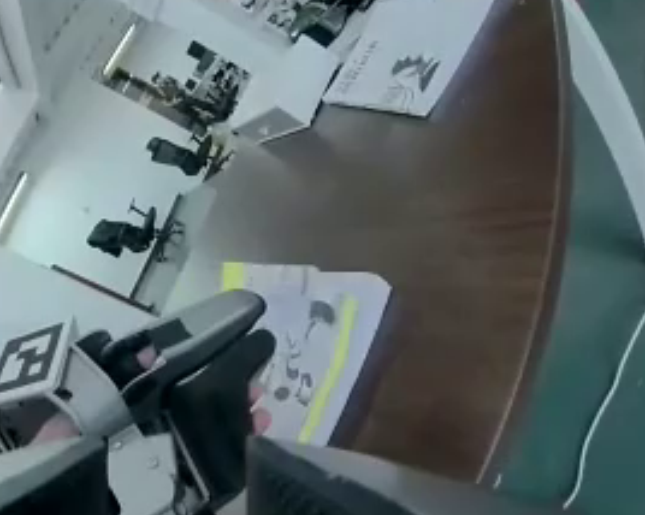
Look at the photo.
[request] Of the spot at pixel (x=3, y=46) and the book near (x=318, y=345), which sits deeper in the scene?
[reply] spot at pixel (x=3, y=46)
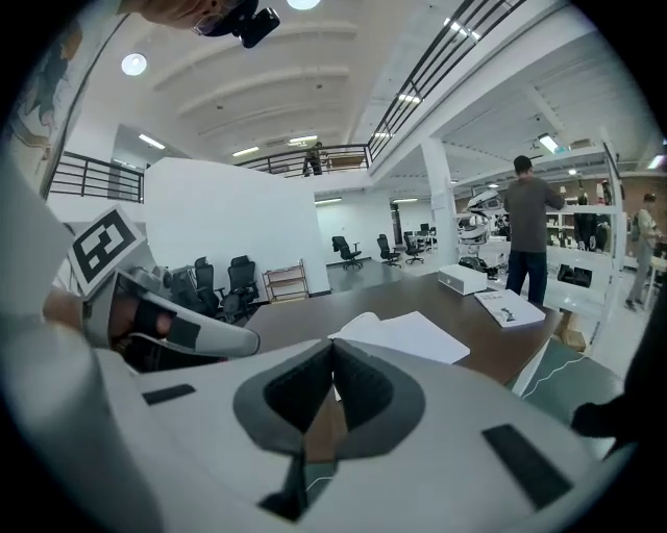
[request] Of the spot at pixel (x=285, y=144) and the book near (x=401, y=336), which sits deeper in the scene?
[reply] spot at pixel (x=285, y=144)
